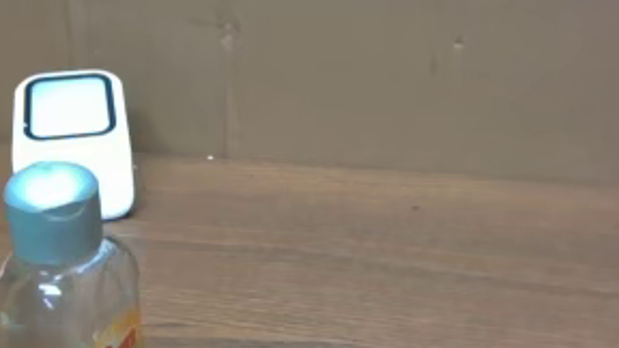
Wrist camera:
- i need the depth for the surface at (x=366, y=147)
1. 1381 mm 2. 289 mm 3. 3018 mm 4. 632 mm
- 4. 632 mm
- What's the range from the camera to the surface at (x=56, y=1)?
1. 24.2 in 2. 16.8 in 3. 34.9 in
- 1. 24.2 in
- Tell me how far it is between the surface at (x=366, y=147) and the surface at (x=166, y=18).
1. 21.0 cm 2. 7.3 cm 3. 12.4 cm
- 1. 21.0 cm
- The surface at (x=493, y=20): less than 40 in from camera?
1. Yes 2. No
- 1. Yes
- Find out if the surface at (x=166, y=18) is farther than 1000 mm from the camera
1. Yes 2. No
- 2. No
